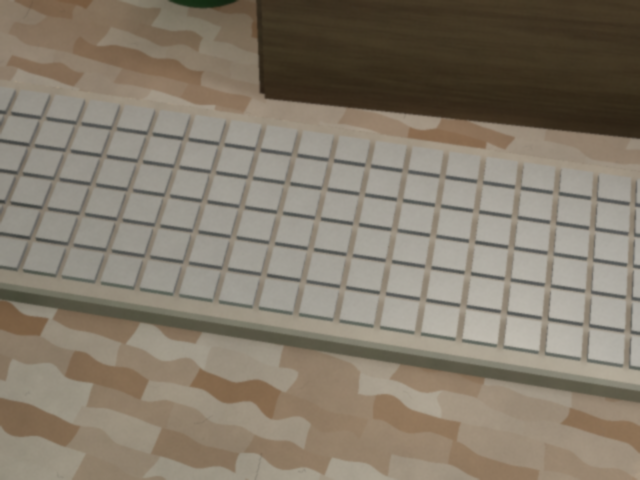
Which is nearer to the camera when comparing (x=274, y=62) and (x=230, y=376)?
(x=230, y=376)

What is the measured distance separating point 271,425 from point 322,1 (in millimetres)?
211

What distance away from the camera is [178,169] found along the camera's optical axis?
0.630 meters

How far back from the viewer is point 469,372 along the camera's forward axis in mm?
572

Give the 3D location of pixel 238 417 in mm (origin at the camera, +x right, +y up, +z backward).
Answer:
(-37, -80, -561)

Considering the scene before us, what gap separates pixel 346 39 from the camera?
2.081 feet

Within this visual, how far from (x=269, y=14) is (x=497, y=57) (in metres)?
0.117

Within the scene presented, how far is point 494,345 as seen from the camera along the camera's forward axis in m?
0.567

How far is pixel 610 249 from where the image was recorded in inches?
23.59

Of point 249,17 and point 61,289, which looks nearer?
point 61,289

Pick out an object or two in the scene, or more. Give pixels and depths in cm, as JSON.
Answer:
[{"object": "keyboard", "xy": [322, 238], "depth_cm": 60.1}]

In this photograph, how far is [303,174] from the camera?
62.5 centimetres

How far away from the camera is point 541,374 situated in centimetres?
56.2

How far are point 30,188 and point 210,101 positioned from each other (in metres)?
0.114

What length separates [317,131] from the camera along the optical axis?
2.120 feet

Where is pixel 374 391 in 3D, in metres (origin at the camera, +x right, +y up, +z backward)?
(0.025, -0.069, -0.570)

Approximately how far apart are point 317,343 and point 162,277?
8.0 centimetres

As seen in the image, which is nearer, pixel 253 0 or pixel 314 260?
pixel 314 260
